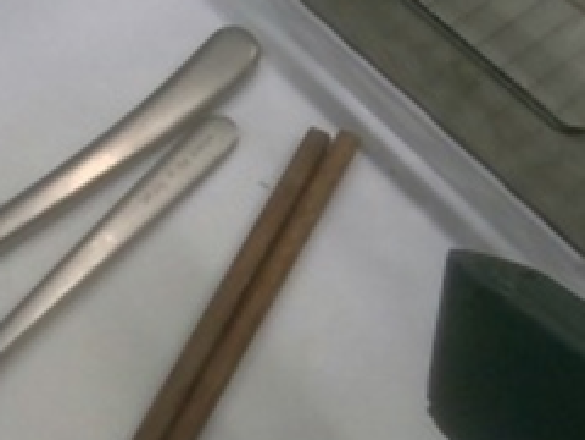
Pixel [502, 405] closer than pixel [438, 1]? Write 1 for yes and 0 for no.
1
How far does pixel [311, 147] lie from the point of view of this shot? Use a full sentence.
Relative to the camera, pixel [311, 147] sits at a depth of 20.5 cm.
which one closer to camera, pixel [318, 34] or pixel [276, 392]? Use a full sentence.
When pixel [318, 34] and pixel [276, 392] are compared by distance to the camera, the closer is pixel [276, 392].
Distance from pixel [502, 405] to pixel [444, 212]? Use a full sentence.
Pixel [444, 212] and pixel [502, 405] sit about 12.0 cm from each other.
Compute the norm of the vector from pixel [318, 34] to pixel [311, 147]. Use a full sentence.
The estimated distance from pixel [311, 147] to pixel [318, 34] is 4.6 cm.
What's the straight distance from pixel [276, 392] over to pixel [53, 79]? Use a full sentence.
The straight-line distance between pixel [276, 392] and pixel [53, 79] is 11.6 cm.
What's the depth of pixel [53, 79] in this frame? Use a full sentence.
The camera sees pixel [53, 79] at a depth of 20.9 cm.
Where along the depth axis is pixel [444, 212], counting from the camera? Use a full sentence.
Along the camera's viewing axis, pixel [444, 212] is 20.7 cm out.
